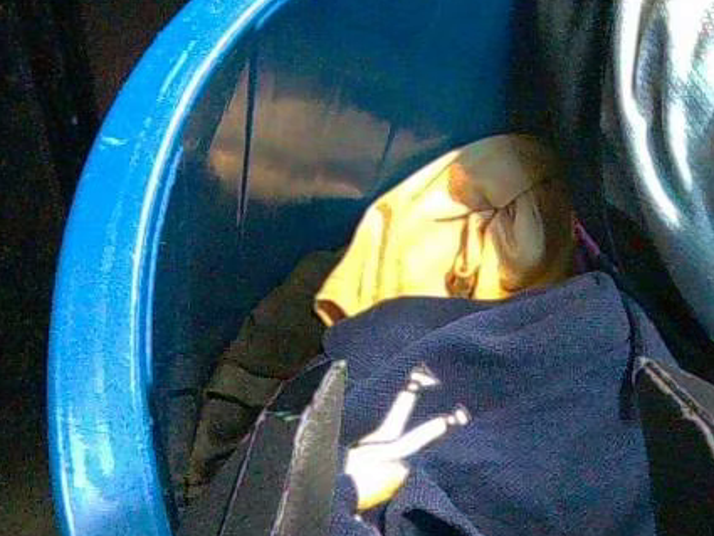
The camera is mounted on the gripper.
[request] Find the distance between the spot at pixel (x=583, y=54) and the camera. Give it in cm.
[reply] 22.8 cm.
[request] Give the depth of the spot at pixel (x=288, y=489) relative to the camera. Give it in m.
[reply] 0.078 m.
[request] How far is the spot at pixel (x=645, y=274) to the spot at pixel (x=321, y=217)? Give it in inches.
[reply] 4.9 in.
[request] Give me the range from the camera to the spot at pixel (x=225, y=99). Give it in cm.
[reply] 17.6 cm.
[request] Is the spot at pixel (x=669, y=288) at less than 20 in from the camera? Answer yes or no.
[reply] Yes.
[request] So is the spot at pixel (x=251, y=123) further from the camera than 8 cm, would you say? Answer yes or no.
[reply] Yes.
